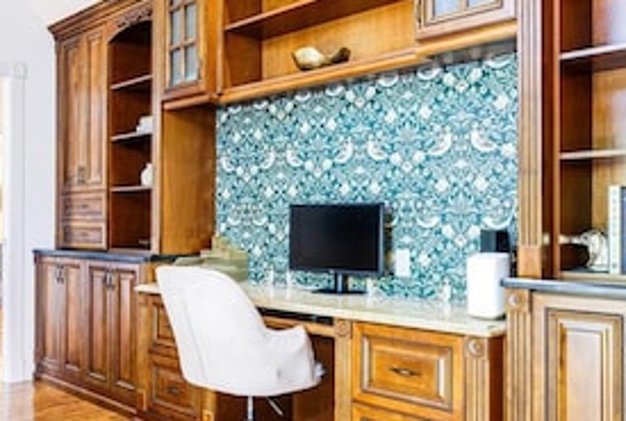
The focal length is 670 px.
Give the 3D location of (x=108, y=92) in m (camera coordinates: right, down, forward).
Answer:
(-1.44, -0.82, 4.55)

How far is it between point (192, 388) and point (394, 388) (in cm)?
129

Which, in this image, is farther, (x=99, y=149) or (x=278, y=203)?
(x=99, y=149)

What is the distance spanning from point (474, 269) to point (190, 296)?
112 centimetres

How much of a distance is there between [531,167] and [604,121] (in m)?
0.47

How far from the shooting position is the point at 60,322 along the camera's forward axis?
182 inches

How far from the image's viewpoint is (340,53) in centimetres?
335

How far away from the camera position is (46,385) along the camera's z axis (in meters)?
4.67

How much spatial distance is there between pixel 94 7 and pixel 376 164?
2.51 meters

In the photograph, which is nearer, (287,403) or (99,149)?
(287,403)

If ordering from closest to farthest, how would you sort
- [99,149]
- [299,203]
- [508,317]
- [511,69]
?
[508,317] < [511,69] < [299,203] < [99,149]

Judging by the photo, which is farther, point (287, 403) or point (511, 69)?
point (287, 403)

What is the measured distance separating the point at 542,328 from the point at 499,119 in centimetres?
96

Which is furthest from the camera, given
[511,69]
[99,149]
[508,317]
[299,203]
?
[99,149]

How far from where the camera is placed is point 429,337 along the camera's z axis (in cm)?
251

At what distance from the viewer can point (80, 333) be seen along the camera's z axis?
173 inches

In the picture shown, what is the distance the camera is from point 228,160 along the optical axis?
4.19 meters

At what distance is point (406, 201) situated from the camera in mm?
3247

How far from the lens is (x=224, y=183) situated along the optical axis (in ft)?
13.8

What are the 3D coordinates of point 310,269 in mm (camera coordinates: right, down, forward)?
(-27, 301, 3436)

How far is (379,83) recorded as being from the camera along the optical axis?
11.1 feet

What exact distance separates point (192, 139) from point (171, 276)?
154cm

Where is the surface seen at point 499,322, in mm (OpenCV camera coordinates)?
(648, 395, 2460)
